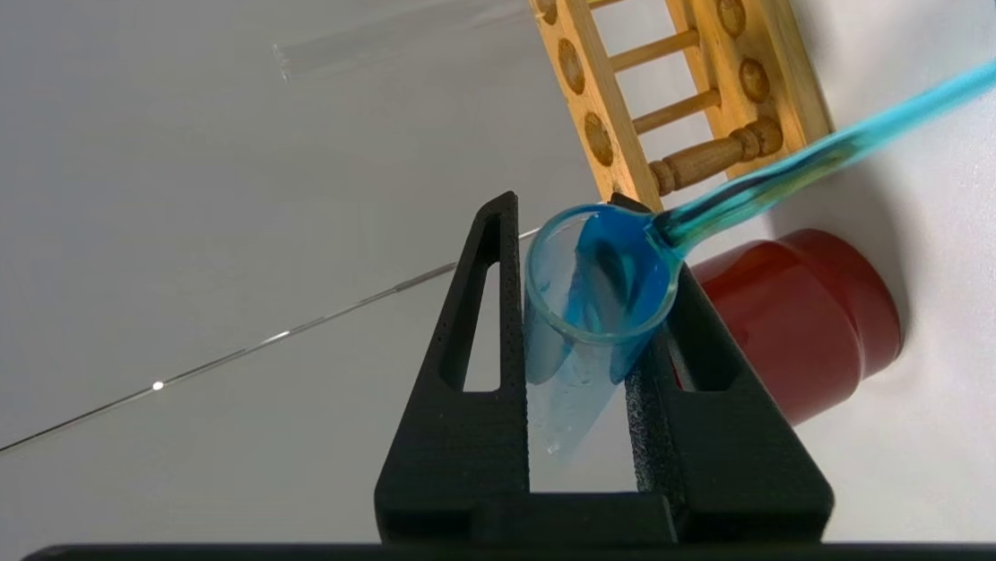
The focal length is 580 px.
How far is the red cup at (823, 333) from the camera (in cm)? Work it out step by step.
True size ~ 6.8 cm
Endpoints: (764, 240), (856, 385)
Size in pixels = sqrt((856 - 764)**2 + (385 - 240)**2) = 172 px
Depth = focal length * true size / size in pixels = 580 * 6.8 / 172 = 22.9 cm
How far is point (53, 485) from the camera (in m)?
0.38
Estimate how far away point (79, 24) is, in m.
0.36
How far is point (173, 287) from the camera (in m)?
0.38
